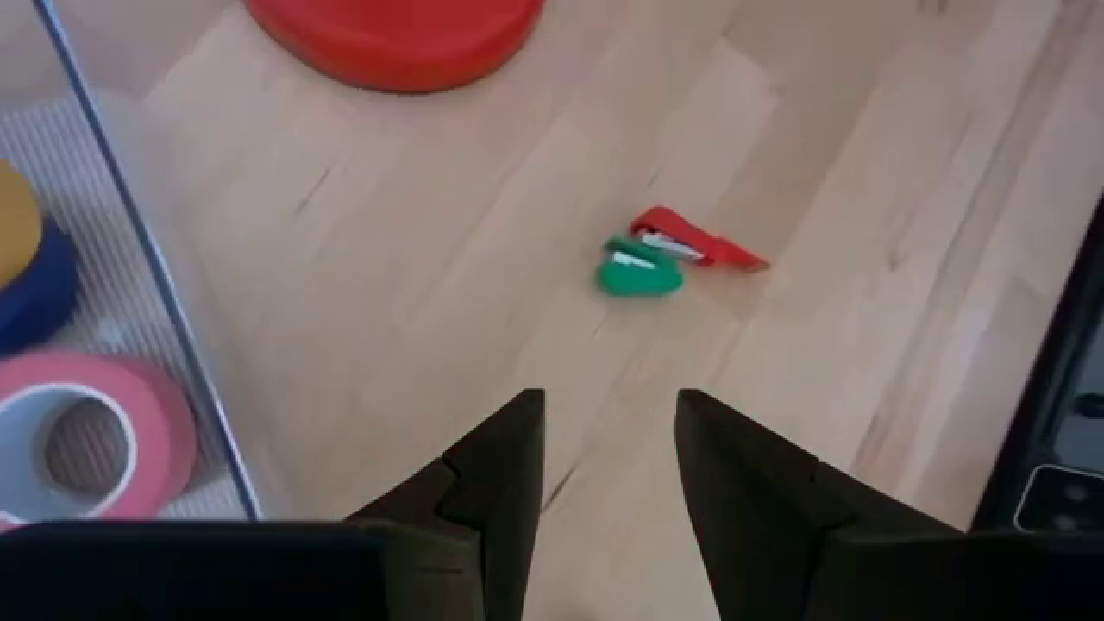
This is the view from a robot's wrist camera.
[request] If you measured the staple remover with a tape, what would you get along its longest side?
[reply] ~3.9 cm
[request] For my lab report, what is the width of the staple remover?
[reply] ~2.5 cm
